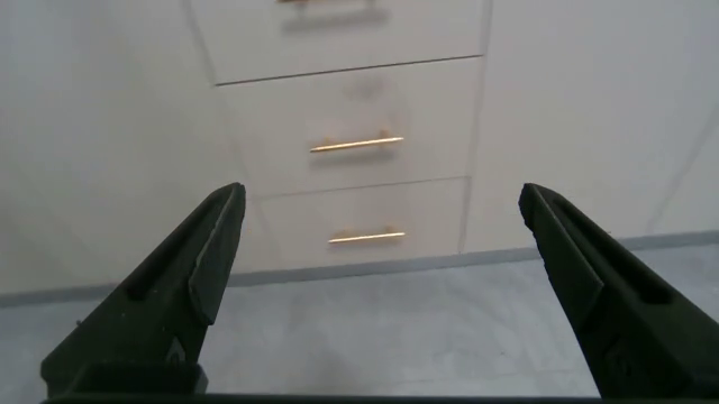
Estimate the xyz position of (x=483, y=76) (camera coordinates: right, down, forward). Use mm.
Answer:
(190, -187, 548)

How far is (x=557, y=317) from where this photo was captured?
793mm

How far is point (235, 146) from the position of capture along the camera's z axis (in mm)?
606

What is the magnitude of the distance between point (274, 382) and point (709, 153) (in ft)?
3.138

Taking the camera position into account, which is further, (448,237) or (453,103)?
(448,237)

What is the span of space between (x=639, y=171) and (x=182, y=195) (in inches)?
33.91

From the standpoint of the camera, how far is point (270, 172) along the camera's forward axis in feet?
2.113

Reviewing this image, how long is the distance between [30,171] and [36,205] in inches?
3.64

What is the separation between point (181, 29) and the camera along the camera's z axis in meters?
0.486

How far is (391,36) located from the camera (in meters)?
0.504

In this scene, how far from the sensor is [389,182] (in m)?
0.673

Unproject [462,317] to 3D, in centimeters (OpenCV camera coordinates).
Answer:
(23.6, 25.9, 81.8)

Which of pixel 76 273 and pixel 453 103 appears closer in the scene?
pixel 453 103

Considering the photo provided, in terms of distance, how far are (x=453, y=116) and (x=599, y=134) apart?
0.267 meters

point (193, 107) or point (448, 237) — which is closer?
point (193, 107)

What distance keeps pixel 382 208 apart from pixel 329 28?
13.44 inches

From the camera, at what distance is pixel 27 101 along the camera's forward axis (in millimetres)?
548

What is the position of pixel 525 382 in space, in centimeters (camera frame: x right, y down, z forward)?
(33.5, 36.0, 72.4)

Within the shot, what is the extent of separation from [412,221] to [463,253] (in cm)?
16.5

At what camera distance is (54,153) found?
61.2cm

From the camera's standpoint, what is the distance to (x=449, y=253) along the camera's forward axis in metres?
0.813
